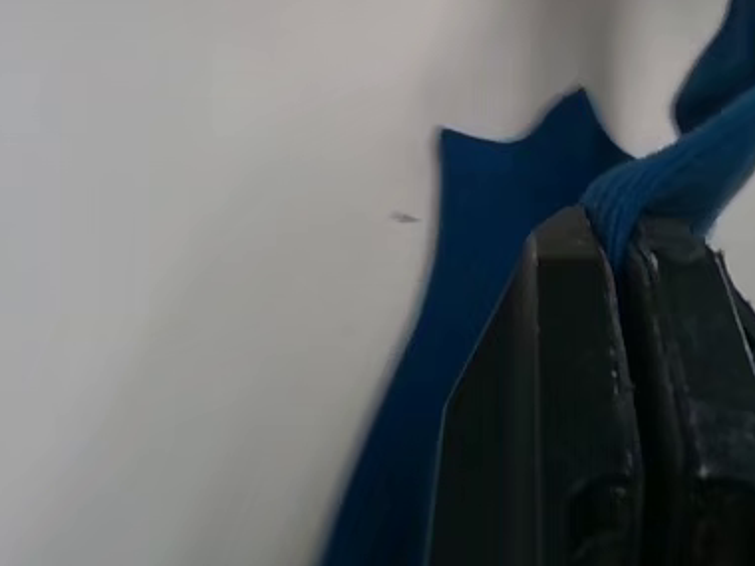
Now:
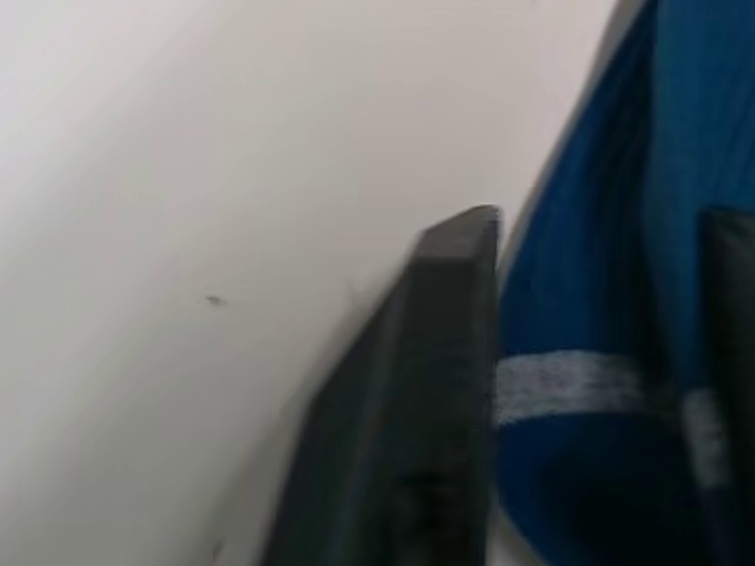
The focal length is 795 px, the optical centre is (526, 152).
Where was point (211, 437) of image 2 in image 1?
out of view
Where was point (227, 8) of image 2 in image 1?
[159, 415]
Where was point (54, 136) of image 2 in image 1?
[59, 529]
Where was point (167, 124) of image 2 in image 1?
[129, 504]
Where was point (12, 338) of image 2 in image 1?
out of view
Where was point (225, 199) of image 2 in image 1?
[169, 546]
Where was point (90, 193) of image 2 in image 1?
[85, 562]
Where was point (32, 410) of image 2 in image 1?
out of view
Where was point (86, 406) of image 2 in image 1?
out of view
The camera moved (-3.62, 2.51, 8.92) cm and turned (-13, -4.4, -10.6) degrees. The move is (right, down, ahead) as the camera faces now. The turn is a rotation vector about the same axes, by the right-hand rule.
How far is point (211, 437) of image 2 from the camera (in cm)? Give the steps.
Match in image 1: out of view, so can't triangulate
Depth by eye: about 9.2 cm
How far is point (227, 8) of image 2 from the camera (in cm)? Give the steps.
Match in image 1: (159, 415)
Lens distortion: small
Without the rotation = (159, 415) rotated by (13, 4.4, 10.6) degrees = (220, 161)
Shift in y = 161 - 8 = 153 px
Pixels from centre = 161 - 152 = 9 px
Depth = (focal length * move down - pixels from centre * move ahead) / shift = (795 * 2.51 - 9 * 8.92) / 153 = (1995.45 - 80.28) / 153 = 1915.17 / 153 = 12.5 cm
